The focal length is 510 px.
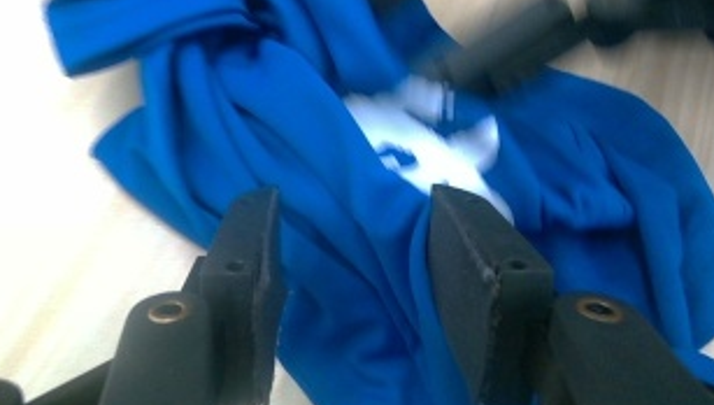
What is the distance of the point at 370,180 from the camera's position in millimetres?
114

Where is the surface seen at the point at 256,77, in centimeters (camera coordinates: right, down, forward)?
(-2.8, -3.5, 13.9)

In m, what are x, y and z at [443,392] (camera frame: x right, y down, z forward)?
(0.017, 0.038, 0.103)

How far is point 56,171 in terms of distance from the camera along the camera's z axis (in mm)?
158

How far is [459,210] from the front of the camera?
9.2cm

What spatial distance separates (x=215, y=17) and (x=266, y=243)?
0.290ft

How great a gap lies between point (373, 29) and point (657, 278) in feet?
0.330

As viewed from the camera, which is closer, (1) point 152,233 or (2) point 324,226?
(2) point 324,226

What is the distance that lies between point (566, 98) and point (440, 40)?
0.049 metres

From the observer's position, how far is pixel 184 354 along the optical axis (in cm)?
5.9

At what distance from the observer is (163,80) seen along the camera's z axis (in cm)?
13.9

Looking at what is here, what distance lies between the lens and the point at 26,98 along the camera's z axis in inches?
6.68

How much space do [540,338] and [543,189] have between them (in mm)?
74

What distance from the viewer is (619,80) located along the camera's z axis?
0.208 m

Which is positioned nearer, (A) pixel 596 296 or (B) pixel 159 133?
(A) pixel 596 296

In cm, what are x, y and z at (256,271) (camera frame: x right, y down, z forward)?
(-1.5, 1.0, 7.5)

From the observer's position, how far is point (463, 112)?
0.139 meters

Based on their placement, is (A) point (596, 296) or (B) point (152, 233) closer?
(A) point (596, 296)

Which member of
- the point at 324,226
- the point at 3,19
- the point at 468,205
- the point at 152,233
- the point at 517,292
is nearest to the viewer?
the point at 517,292

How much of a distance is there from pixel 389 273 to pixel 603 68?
151mm

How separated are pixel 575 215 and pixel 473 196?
56 mm

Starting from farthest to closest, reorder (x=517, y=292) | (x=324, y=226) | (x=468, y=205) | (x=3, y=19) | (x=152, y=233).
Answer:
(x=3, y=19) > (x=152, y=233) > (x=324, y=226) > (x=468, y=205) > (x=517, y=292)

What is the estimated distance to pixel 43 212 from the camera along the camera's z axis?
0.150 metres
